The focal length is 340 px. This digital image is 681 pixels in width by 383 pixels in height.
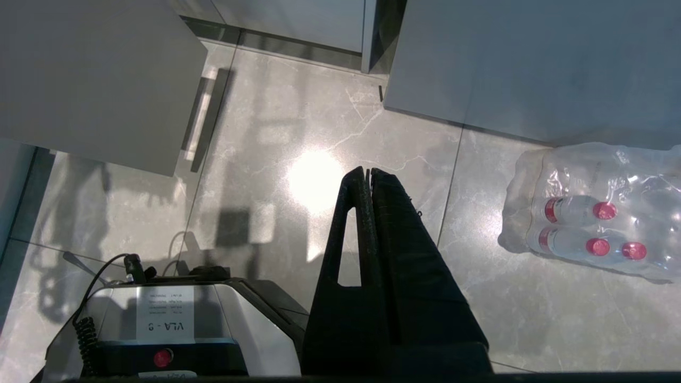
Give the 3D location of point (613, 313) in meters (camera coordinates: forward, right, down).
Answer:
(0.775, 0.636, 0.284)

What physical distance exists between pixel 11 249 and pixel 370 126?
0.94 metres

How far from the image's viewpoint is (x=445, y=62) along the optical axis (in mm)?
548

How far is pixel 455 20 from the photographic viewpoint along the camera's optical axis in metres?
0.44

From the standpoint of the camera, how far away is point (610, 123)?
602mm

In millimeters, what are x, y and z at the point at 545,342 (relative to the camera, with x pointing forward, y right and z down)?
(779, 479, 352)

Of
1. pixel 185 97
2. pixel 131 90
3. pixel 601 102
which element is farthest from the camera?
pixel 185 97

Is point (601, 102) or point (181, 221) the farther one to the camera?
point (181, 221)

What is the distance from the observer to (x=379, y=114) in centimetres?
82.3

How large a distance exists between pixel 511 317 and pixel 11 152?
1.19m

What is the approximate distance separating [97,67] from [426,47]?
1.691 feet

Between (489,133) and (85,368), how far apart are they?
3.032 ft

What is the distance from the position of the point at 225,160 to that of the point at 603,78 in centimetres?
75.3

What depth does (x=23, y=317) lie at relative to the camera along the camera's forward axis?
82.6 cm

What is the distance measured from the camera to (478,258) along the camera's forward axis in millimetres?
792

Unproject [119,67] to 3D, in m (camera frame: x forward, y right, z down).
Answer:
(0.572, -0.375, -0.210)

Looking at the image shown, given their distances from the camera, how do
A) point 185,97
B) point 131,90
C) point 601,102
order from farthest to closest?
point 185,97 > point 131,90 > point 601,102

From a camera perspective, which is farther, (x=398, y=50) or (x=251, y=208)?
(x=251, y=208)

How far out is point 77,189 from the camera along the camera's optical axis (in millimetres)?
840

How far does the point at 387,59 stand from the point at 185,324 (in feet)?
2.31

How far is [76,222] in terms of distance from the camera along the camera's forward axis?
83.5cm

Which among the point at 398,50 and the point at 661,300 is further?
the point at 661,300

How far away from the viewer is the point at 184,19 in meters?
0.86
